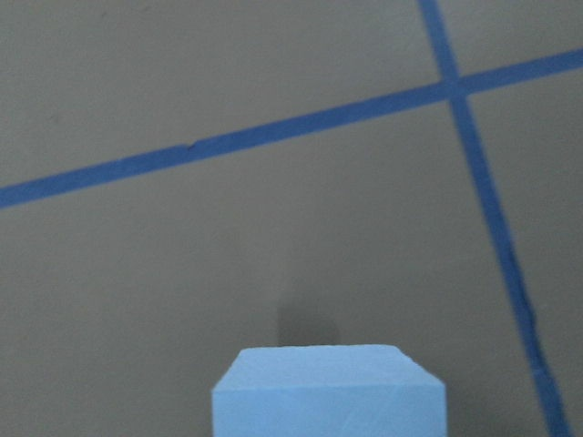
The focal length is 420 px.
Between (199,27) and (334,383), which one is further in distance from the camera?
(199,27)

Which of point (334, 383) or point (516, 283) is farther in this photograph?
point (516, 283)

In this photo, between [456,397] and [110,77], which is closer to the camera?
[456,397]

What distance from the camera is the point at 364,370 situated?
0.12m

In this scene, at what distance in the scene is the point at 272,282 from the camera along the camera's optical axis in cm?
19.6

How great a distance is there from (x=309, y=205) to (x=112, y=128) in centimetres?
10.4

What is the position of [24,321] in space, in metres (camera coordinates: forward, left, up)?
(0.192, 0.122, -0.046)

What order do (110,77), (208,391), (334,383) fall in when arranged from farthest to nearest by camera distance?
1. (110,77)
2. (208,391)
3. (334,383)

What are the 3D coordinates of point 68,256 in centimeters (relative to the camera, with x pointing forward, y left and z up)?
(19.7, 10.4, -1.7)

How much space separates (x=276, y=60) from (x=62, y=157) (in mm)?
116

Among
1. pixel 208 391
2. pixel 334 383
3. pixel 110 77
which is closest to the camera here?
pixel 334 383

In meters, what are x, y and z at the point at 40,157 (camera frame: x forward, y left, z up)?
(0.205, 0.122, 0.030)

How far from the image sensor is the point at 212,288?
19.6cm

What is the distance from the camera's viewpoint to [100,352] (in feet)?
0.62

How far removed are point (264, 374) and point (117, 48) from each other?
18.1 centimetres

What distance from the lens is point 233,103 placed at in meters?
0.21

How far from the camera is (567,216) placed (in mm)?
203

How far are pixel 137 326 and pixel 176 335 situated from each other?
18 millimetres

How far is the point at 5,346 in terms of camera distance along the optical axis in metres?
0.19

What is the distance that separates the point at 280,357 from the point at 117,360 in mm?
92

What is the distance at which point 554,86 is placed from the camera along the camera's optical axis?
0.21m

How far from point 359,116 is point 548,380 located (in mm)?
151

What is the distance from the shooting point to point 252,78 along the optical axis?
0.21m
